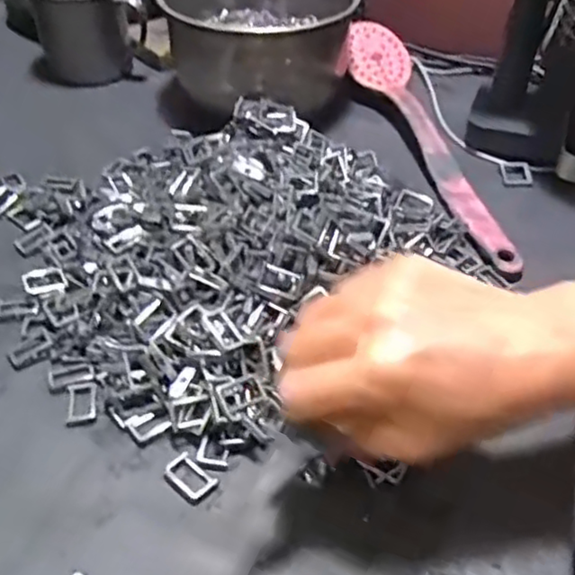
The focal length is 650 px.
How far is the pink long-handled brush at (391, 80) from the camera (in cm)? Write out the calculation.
Opposite edges: (349, 29), (523, 265)
Physical size across the line of sight: about 23.7 cm
Size in the image = sqrt((523 - 349)^2 + (265 - 29)^2) = 293 px
Depth = focal length * physical size / size in the image = 650 * 23.7 / 293 = 52.6 cm
